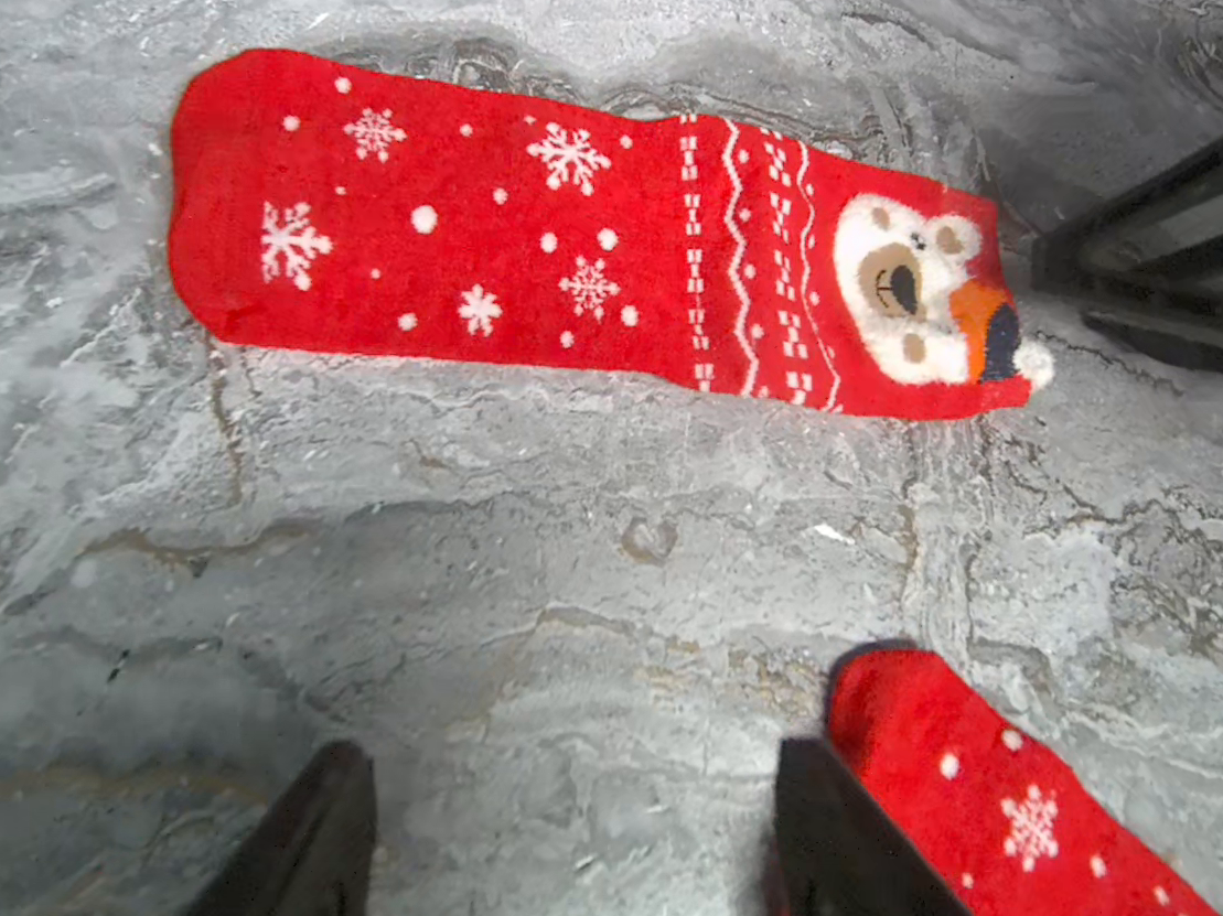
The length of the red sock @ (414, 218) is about 247 mm.
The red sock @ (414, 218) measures 75 mm across.
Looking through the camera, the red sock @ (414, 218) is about 196 mm away.
